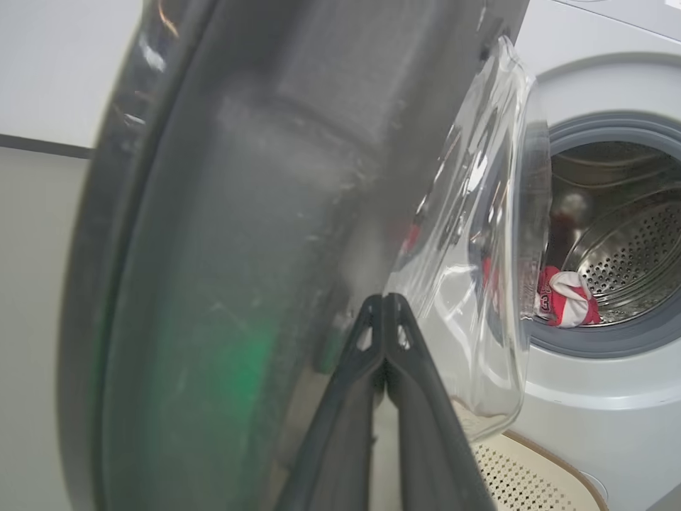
I need to know: is point column 570, row 379 over 70 cm from the camera?
Answer: nope
How far is point column 494, row 456 to point column 590, row 117? (Unit: cm) Just the number.
Answer: 54.6
Compared to point column 639, row 46, how much farther from the lens is point column 606, row 356? (Unit: cm) Just the number.
Answer: 10.3
